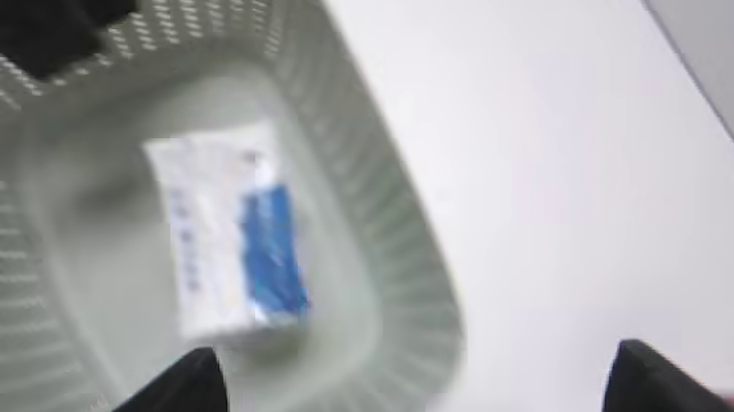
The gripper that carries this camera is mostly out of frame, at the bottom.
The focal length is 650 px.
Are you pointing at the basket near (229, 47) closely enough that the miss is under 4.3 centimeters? No.
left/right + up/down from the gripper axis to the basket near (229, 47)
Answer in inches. Left: 4.0 inches / up: 1.2 inches.
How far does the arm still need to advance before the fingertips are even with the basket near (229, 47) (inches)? 11.3 inches.
